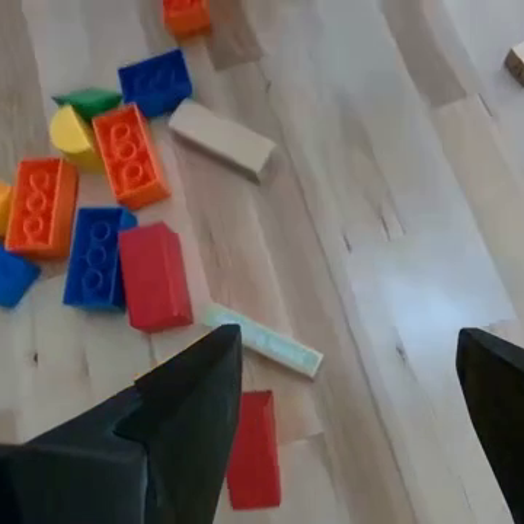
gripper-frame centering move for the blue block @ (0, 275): left by 8.1 inches, down by 2.2 inches
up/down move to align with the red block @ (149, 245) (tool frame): down by 1.3 inches
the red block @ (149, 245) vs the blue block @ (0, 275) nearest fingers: the red block
